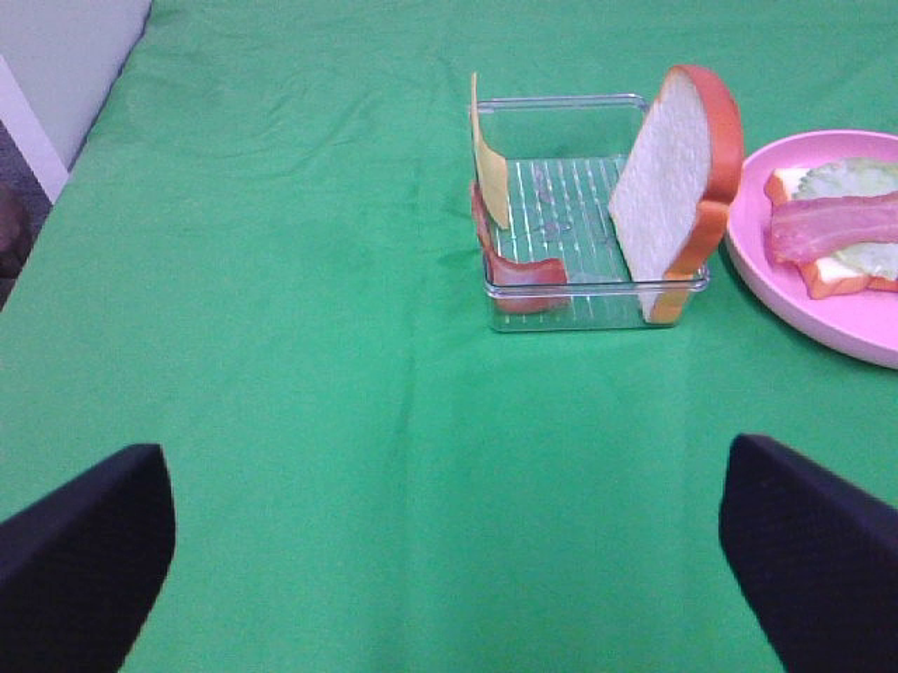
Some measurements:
From the hand's current position, the round pink plate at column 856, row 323 is to the right.
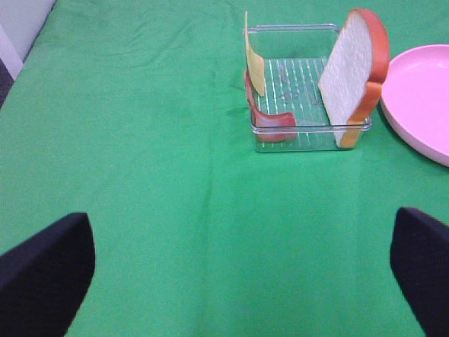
From the hand's current position, the bread slice is to the right.
